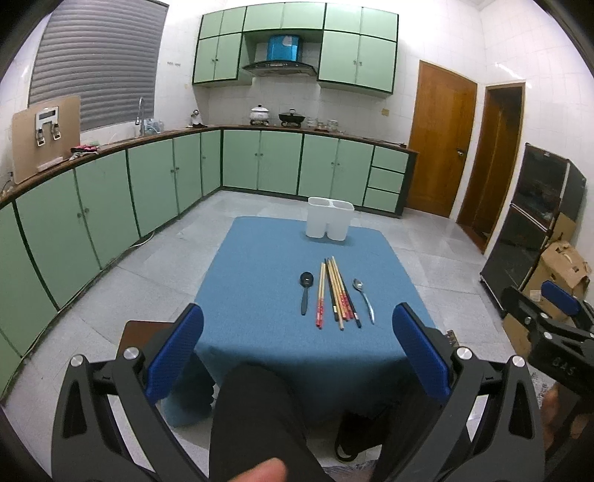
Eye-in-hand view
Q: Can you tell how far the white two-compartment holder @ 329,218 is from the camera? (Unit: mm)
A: 731
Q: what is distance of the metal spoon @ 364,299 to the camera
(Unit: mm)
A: 535
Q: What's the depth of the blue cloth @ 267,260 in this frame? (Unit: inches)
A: 25.1
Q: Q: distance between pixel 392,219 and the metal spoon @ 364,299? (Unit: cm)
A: 200.9
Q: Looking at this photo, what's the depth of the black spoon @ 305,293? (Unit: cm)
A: 53.0
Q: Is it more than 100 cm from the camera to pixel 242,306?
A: no
